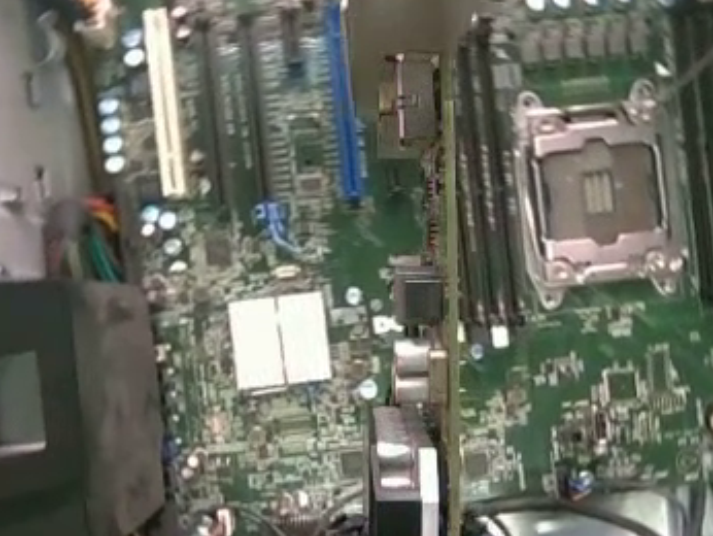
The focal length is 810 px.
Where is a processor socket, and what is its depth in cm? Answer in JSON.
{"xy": [590, 165], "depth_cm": 38.4}
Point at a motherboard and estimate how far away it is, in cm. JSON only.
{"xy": [631, 341], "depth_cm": 38.8}
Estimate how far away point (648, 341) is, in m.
0.39
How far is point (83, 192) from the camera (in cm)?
36.9
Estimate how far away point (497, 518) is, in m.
0.39
